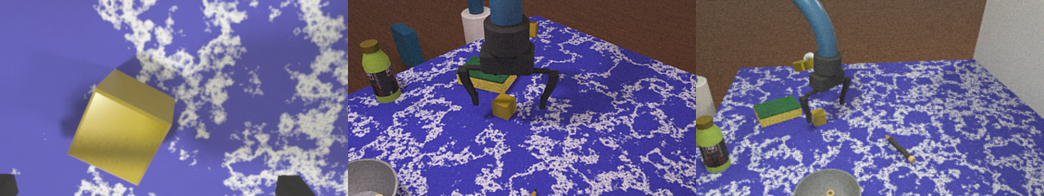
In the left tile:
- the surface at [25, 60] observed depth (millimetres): 131
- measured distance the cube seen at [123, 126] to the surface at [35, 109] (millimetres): 61
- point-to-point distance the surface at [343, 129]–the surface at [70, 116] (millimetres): 135
